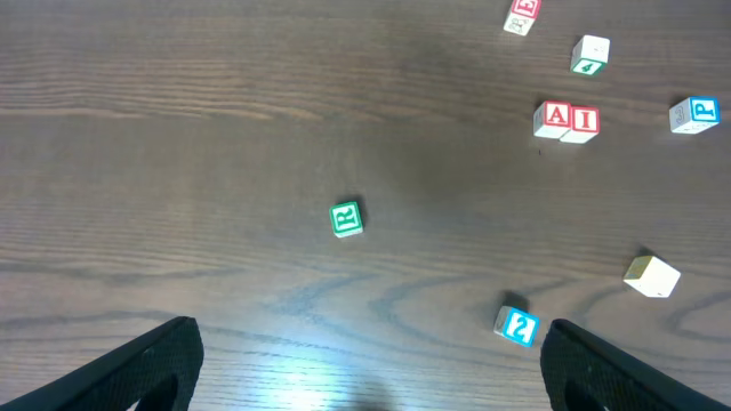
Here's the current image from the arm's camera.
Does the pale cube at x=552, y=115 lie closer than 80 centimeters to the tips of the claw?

Yes.

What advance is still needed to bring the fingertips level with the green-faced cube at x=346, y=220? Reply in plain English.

Moving straight along its axis, the tool tip reaches the level of the green-faced cube at x=346, y=220 after 10.7 inches.

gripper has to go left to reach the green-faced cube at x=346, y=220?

Yes.

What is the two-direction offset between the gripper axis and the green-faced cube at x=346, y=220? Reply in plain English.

The sideways and vertical offset from the gripper's axis to the green-faced cube at x=346, y=220 is 0.9 inches left and 4.5 inches down.

